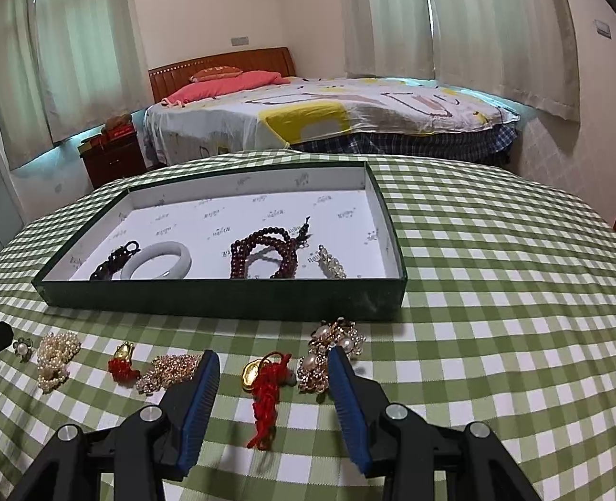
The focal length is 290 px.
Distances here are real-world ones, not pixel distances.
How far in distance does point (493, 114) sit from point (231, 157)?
1.246 meters

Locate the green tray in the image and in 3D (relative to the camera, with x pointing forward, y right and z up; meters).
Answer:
[234,299], at (0.178, -0.046, -0.031)

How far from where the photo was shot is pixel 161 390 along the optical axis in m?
0.143

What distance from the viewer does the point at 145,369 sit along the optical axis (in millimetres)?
155

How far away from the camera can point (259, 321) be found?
7.40 inches

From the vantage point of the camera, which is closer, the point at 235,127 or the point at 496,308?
the point at 496,308

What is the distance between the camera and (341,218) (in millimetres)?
291

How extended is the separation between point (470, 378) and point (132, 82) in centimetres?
264.2

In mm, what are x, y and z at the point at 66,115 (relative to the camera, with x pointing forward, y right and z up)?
(1520, -1813, 1157)

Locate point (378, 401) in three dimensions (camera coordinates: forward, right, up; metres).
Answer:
(0.082, 0.024, -0.047)

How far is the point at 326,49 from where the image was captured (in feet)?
6.990

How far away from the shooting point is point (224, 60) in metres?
2.209

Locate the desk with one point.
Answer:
(496, 292)

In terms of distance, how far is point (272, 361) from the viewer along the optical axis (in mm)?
161

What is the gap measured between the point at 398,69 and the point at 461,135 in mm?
1004

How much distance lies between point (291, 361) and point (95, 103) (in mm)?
2586

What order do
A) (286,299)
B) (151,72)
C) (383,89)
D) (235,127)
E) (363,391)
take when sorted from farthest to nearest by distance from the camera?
1. (151,72)
2. (383,89)
3. (235,127)
4. (286,299)
5. (363,391)

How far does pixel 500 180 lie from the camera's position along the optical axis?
393mm
